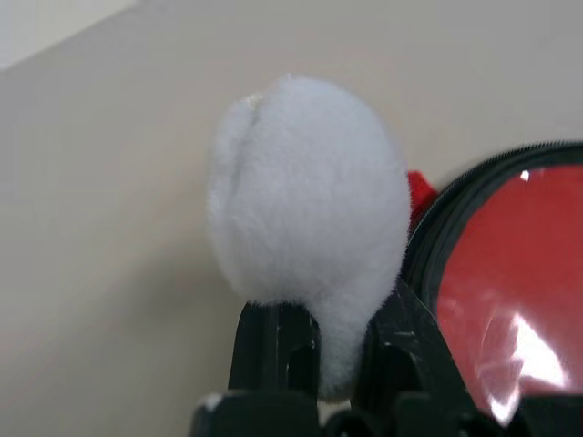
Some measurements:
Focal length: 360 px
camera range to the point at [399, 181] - 6.8 centimeters
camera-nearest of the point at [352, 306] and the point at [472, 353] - the point at [352, 306]
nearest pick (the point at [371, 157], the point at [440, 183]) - the point at [371, 157]
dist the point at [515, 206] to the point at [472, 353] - 7.0 centimeters
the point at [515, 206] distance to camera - 15.8 centimeters
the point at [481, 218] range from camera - 15.6 centimeters
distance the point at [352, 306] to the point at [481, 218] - 11.8 centimeters
